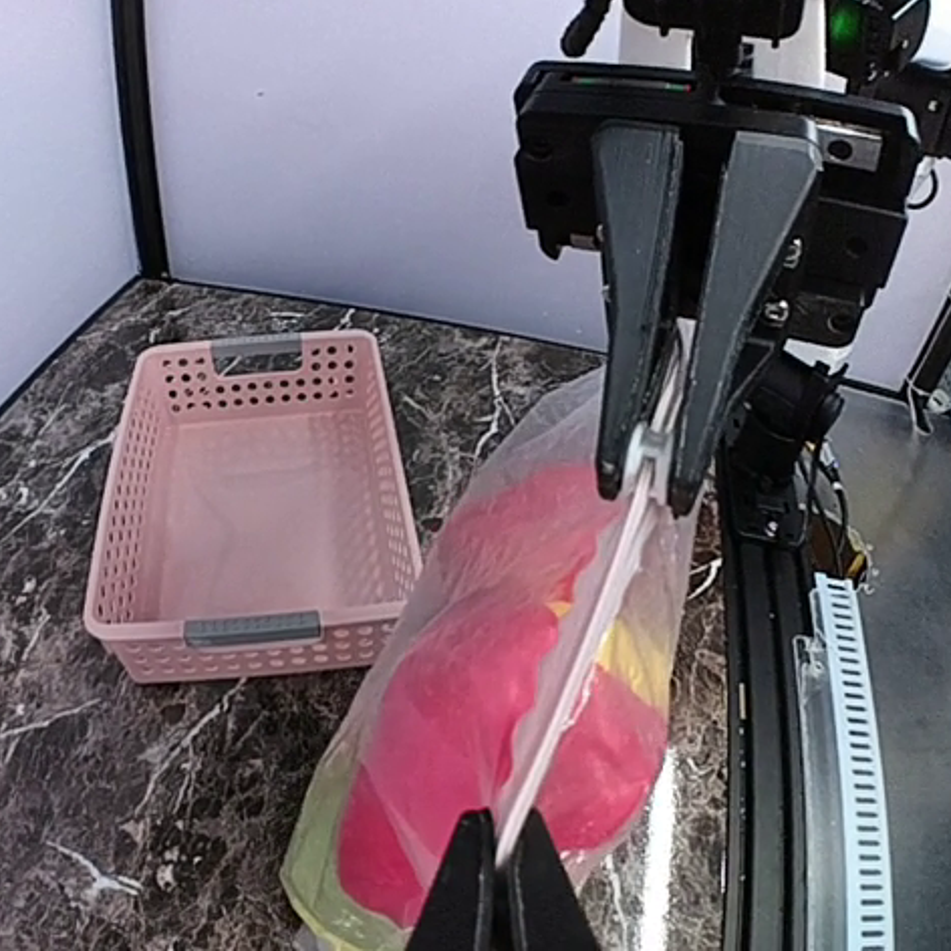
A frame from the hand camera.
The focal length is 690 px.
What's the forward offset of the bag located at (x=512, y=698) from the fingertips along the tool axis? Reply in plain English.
The bag located at (x=512, y=698) lies ahead of the gripper tips, along the gripper axis, by 4 cm.
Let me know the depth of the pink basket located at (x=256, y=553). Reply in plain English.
From where the picture was taken, the pink basket is about 51 cm away.
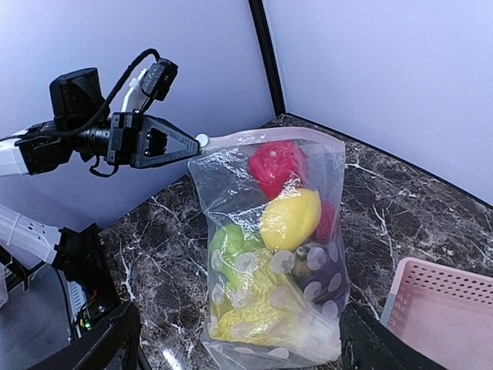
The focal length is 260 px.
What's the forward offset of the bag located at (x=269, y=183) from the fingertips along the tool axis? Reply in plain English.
The bag lies ahead of the gripper tips, along the gripper axis, by 20 cm.
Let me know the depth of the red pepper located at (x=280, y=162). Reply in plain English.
From where the picture was taken, the red pepper located at (x=280, y=162) is about 29 cm away.
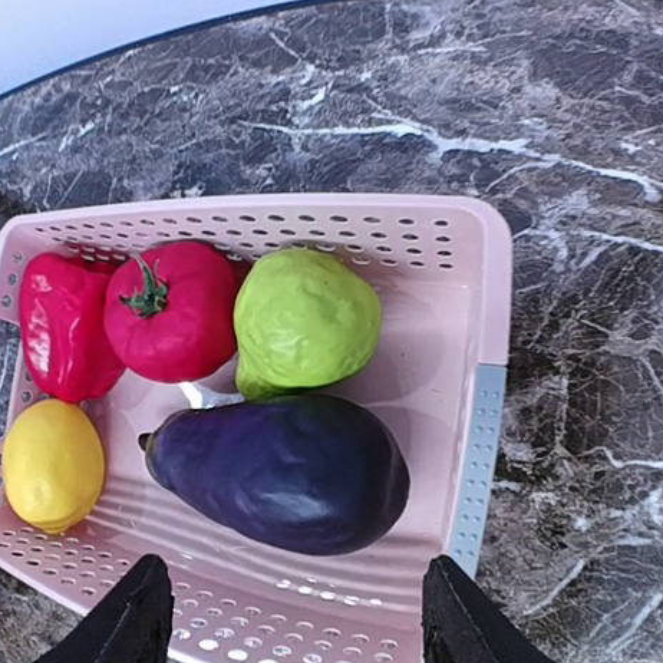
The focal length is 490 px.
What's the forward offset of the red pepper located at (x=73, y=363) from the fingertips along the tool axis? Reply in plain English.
The red pepper located at (x=73, y=363) lies ahead of the gripper tips, along the gripper axis, by 17 cm.
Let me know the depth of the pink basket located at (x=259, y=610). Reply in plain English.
From where the picture was taken, the pink basket is about 24 cm away.
